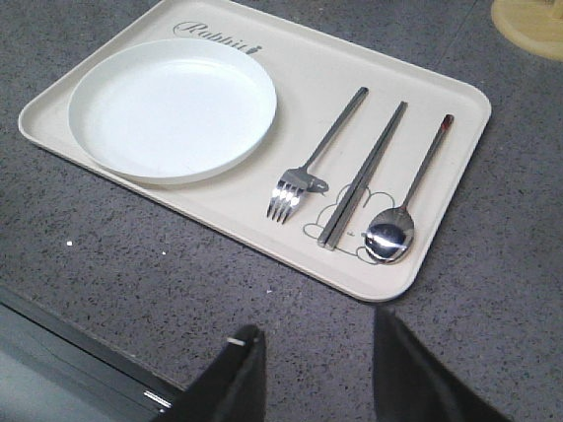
- How far laterally do the gripper fingers have to travel to be aligned with the spoon near <404, 201> (cm)?
- right: 7.2 cm
- What vertical offset, in the gripper frame, lies between the cream tray near <296, 60> and the gripper's approach axis (cm)?
- up: 5.3 cm
- Relative to the gripper's current aim, how far over and up or down is the round white plate near <173, 107> (cm)?
- left: 13.7 cm, up: 1.3 cm
- Can you confirm the jaws are lined up with the fork near <295, 180> to within 2 cm?
- no
- Given the gripper's current pointing direction, how far ahead of the fingertips is the spoon near <404, 201> (cm)?
- 29.1 cm
